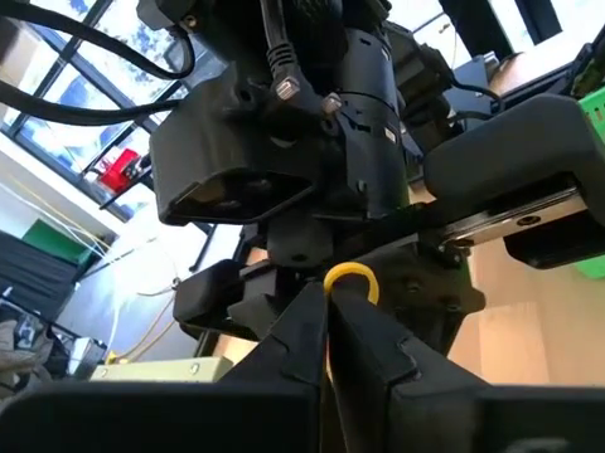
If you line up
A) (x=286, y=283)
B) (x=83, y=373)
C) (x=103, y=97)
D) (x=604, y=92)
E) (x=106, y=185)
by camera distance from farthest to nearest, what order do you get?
(x=103, y=97)
(x=83, y=373)
(x=106, y=185)
(x=604, y=92)
(x=286, y=283)

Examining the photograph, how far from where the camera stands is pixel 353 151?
15.4cm

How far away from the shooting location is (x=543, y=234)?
0.138 meters

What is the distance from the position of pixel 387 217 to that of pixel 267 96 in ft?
0.193

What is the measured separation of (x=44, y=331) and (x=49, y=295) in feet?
2.059

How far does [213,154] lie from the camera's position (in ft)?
0.408

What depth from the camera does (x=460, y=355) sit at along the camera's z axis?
354 mm

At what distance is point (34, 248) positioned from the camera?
387.7cm

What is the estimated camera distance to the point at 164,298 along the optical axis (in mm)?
2929

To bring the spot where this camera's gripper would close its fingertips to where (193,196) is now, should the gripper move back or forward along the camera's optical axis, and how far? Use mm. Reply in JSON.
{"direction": "forward", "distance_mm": 22}

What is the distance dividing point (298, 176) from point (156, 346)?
267.2cm

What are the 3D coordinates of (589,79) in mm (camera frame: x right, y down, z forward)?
(274, -140, 399)

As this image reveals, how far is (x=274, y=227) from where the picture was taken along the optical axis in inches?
6.39

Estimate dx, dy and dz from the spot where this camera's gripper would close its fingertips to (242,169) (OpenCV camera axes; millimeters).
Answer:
(-24, -38, 16)

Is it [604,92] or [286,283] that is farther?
[604,92]

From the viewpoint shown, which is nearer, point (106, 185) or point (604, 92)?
point (604, 92)

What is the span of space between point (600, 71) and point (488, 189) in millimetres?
385

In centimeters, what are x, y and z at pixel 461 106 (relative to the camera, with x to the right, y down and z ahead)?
(20.0, -15.1, 52.1)

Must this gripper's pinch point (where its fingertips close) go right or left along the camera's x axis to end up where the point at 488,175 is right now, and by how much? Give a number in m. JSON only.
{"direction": "right", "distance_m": 0.046}

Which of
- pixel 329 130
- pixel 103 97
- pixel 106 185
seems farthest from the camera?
pixel 103 97

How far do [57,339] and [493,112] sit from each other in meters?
3.589

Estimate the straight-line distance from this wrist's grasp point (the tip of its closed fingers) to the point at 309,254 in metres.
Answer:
0.047

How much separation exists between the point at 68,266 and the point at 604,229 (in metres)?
4.644

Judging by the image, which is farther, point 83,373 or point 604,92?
point 83,373

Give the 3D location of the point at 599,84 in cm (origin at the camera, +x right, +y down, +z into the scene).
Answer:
(28.8, -13.8, 40.5)

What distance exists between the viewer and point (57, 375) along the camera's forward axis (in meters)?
3.032

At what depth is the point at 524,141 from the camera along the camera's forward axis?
0.365ft
